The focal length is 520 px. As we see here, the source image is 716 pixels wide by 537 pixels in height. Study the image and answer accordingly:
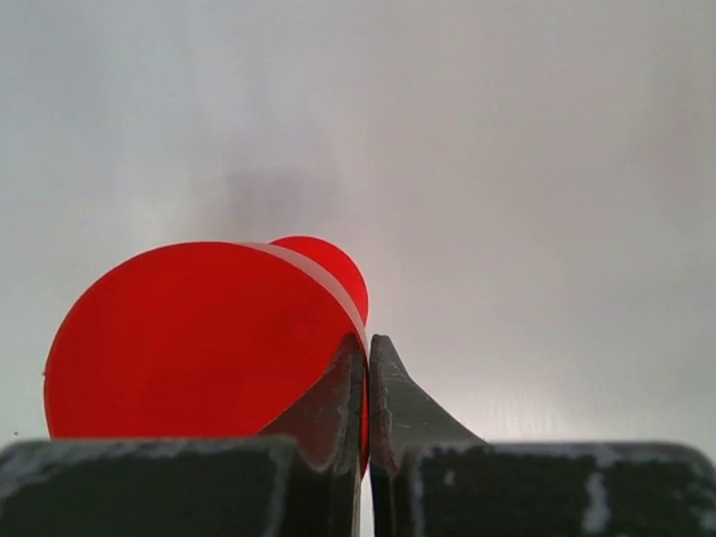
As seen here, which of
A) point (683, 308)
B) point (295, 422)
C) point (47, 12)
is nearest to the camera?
point (295, 422)

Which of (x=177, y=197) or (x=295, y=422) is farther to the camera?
(x=177, y=197)

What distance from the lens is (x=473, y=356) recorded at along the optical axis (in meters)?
0.364

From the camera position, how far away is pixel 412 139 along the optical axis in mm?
351

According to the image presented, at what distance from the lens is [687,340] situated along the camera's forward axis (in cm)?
36.6

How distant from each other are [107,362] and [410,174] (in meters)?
0.249

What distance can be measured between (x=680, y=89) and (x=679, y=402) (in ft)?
0.733

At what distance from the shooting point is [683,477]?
0.105 ft

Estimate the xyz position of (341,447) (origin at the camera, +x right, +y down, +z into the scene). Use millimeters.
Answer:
(-2, 25, 72)

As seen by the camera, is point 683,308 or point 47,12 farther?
point 683,308

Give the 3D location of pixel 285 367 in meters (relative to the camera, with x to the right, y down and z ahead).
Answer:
(-0.022, 0.031, 0.161)

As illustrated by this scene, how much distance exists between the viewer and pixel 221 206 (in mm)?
352

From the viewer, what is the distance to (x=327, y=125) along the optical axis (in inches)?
13.75

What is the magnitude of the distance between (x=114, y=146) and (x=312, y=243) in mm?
147

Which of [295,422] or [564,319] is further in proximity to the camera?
[564,319]

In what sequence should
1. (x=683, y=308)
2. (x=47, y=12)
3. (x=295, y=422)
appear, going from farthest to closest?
(x=683, y=308), (x=47, y=12), (x=295, y=422)

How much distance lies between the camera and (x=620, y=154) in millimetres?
355

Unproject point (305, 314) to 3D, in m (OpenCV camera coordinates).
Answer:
(-0.016, 0.014, 0.157)

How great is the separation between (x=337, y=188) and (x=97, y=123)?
0.533ft

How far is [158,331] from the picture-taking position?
151mm

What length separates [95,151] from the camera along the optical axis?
13.69 inches

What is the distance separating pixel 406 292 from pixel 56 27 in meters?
0.284

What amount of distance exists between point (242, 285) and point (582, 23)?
0.317 meters
